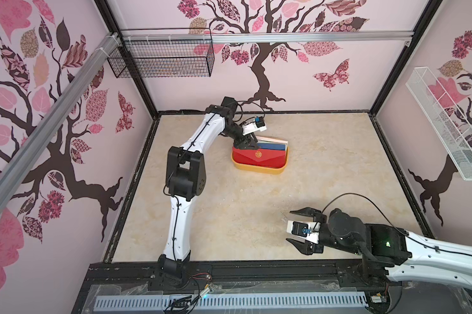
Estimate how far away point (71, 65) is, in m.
0.71
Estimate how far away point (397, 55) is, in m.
1.04
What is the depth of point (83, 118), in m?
0.77
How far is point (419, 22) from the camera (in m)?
0.89
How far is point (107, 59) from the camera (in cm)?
82.5
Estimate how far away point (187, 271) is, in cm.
66.9
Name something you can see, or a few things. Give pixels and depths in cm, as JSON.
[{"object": "white wire basket", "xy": [461, 146], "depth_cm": 76.0}, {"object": "aluminium rail", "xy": [3, 190], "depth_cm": 48.6}, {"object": "yellow plastic storage box", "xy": [243, 166], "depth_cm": 96.4}, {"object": "black wire basket", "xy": [127, 61], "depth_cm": 100.1}]
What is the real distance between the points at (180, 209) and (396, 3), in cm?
104.6
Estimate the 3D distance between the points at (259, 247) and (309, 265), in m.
0.18
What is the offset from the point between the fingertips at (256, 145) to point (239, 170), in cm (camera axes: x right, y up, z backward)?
-7.4, -11.0, -4.9
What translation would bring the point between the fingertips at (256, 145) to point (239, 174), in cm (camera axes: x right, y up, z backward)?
-7.5, -13.1, -5.1
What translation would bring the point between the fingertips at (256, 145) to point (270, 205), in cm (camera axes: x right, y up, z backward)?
5.4, -23.8, 3.5
